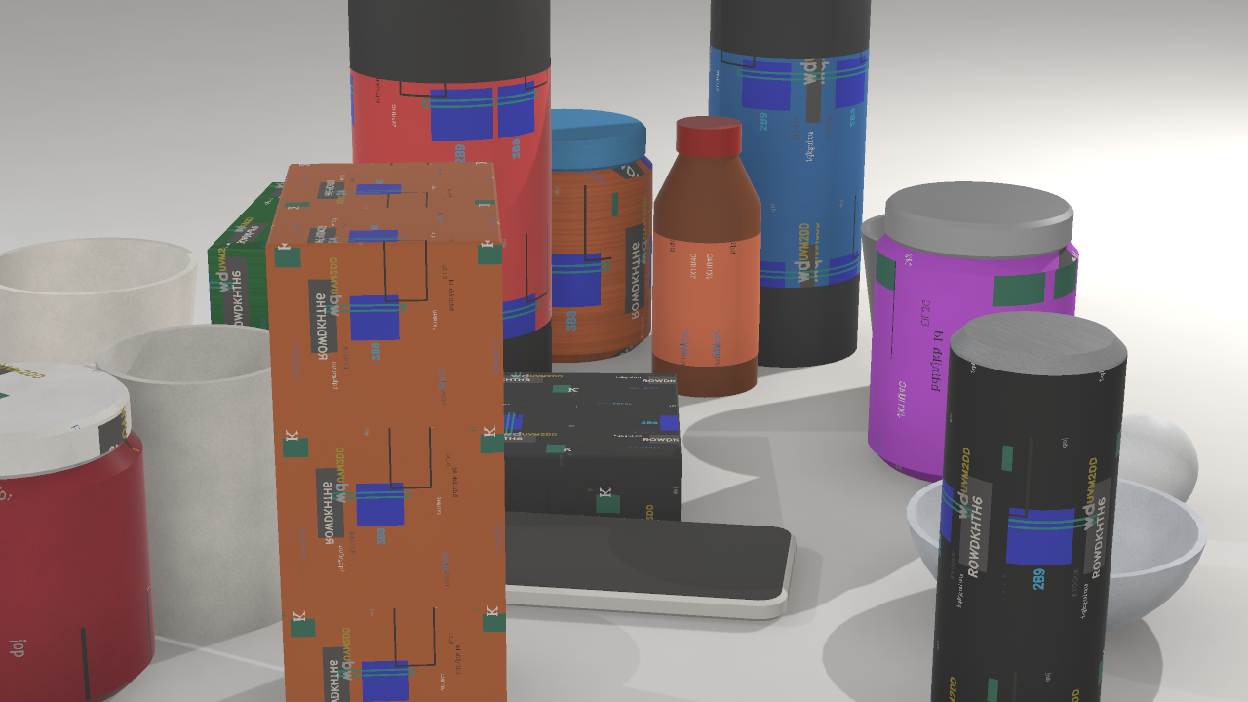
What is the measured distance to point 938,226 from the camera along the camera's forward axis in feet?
2.915

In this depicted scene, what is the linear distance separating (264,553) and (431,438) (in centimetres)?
17.1

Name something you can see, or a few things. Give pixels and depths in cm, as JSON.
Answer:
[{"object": "box", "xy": [389, 431], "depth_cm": 62.5}, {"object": "mug", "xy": [205, 473], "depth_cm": 75.6}]

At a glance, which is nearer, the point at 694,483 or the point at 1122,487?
the point at 1122,487

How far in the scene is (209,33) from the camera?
196.4cm

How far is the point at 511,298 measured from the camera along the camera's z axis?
97.1 cm

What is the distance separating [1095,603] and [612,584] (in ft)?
0.631

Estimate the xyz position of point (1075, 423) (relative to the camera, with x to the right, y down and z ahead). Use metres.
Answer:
(0.133, 0.021, 0.653)

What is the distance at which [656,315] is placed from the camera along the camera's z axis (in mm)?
1029

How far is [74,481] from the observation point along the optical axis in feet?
2.281

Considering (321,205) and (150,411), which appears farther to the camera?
(150,411)

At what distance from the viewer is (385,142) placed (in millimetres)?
949

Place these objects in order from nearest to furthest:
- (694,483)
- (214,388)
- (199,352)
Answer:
(214,388)
(199,352)
(694,483)

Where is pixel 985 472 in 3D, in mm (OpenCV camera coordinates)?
(108, 36, 663)

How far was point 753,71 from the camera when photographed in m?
1.029

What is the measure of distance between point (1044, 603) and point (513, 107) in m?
0.374

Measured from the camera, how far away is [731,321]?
1016 mm

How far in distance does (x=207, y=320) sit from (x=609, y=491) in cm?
34.4
